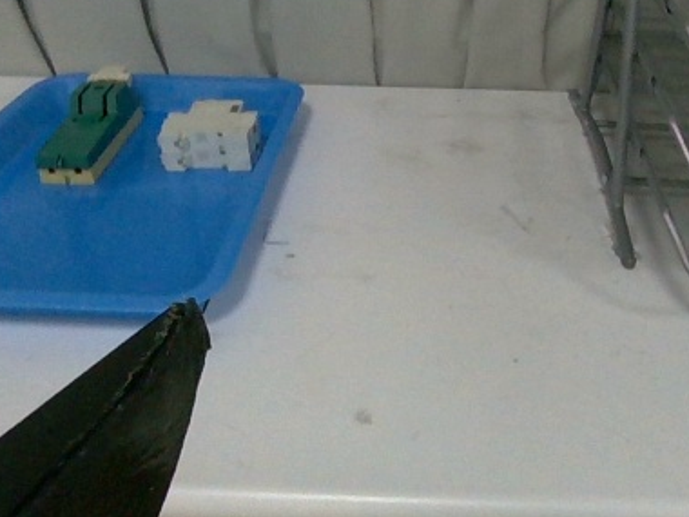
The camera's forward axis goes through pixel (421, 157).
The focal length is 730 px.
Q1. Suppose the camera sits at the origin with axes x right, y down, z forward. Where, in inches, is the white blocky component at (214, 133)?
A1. [-6.6, -0.8, 23.1]

